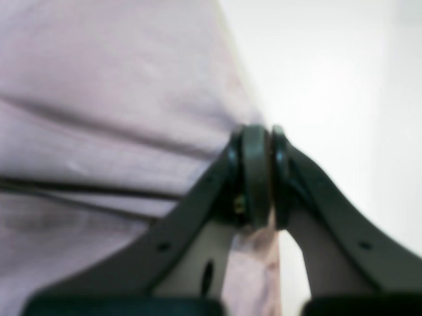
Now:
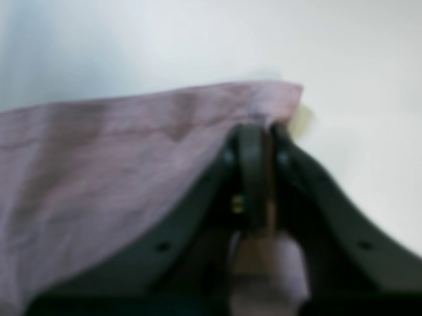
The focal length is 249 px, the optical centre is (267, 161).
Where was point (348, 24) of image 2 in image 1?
out of view
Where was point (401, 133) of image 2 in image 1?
[252, 52]
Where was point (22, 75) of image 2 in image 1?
out of view
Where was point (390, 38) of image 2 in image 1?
out of view
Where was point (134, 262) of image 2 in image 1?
on the gripper
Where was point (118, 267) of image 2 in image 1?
on the gripper
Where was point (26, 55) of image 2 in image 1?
out of view
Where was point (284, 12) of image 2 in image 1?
out of view
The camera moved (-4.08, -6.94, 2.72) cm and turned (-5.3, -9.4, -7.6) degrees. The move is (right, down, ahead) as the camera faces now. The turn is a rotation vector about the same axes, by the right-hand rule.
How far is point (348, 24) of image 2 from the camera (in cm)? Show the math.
Same point in image 1: out of view, so can't triangulate
Depth by eye ≈ 11.9 cm
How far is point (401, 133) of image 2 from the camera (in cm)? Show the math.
Same point in image 1: (252, 52)
Lens distortion: small
Without the rotation = (252, 52) rotated by (5.3, 9.4, 7.6) degrees = (310, 24)
Shift in y = 24 − 133 = -109 px
Pixels from centre = 24 − 161 = -137 px
Depth = (focal length × move down − pixels from centre × move ahead) ÷ shift = (249 × (-6.94) − (-137) × 2.72) ÷ (-109) = (-1728.06 − (-372.64)) ÷ (-109) = -1355.42 ÷ (-109) = 12.4 cm
